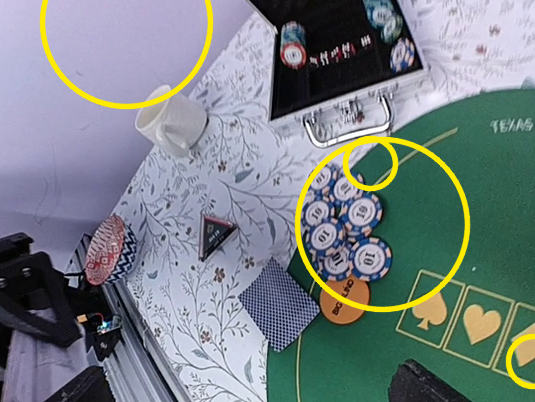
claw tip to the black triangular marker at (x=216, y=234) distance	0.335 m
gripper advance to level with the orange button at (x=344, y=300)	0.166 m
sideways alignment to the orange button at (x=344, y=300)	0.088 m to the right
